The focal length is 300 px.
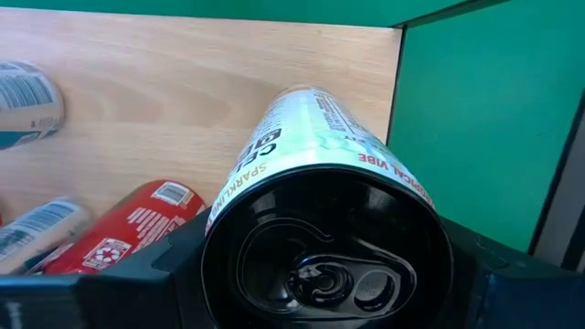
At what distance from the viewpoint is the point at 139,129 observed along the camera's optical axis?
0.20 metres

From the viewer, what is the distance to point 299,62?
18.6cm

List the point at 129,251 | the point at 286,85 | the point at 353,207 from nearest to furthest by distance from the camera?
the point at 353,207, the point at 129,251, the point at 286,85

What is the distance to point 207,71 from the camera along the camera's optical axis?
189mm

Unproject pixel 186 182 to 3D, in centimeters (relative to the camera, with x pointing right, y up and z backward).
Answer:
(-7.6, -1.3, -21.5)

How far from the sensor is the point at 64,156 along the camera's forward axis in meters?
0.21

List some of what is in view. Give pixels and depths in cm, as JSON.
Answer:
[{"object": "white-and-green can", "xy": [324, 174], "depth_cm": 5.8}]

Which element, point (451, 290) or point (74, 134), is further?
point (74, 134)

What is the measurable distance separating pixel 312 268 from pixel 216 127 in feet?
0.51

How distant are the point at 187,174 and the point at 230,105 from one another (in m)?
0.06

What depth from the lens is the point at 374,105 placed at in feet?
0.64

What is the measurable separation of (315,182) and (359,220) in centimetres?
1.2

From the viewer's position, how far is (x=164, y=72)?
0.19 m

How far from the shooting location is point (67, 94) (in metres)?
0.20

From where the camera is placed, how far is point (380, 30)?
0.18 m

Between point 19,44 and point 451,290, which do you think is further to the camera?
point 19,44

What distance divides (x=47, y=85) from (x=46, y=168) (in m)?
0.06

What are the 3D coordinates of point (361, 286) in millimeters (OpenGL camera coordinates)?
(15, -26, -63)
